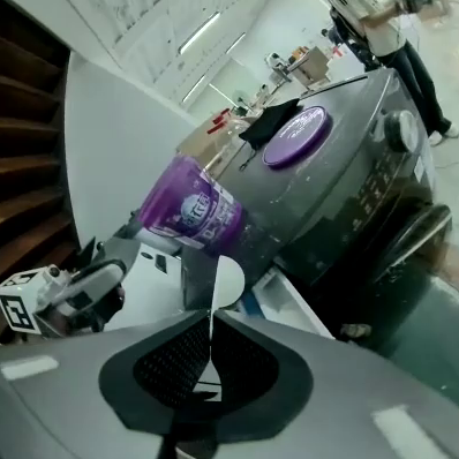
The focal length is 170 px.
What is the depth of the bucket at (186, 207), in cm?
31.3
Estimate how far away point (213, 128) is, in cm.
83.5
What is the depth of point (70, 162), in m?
1.245
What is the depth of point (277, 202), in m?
0.264
